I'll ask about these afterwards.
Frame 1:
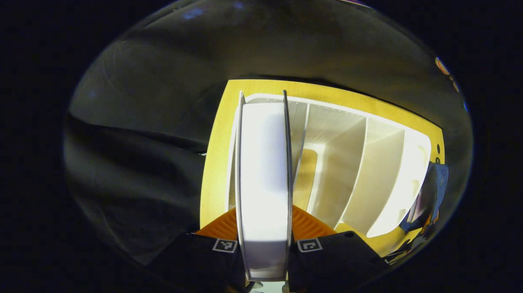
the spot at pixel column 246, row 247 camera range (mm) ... 73
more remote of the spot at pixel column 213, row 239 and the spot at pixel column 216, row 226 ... spot at pixel column 216, row 226
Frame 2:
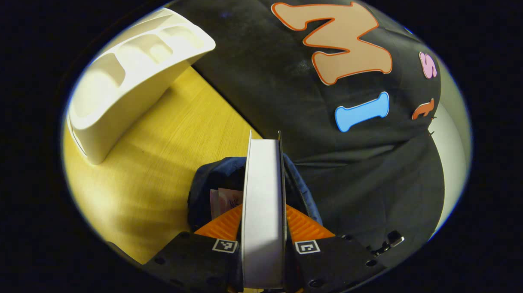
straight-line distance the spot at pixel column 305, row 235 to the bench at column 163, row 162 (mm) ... 320
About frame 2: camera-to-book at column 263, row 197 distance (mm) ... 106
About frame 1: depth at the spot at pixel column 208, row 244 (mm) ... 58
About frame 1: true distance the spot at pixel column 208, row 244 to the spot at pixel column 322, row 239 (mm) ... 70
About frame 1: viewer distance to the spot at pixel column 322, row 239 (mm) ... 60
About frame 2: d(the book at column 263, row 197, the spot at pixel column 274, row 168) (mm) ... 32
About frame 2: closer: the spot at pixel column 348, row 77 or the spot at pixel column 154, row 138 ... spot at pixel column 154, row 138
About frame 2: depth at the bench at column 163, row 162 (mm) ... 260
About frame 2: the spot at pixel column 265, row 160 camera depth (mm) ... 128
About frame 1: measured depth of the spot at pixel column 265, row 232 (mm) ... 76
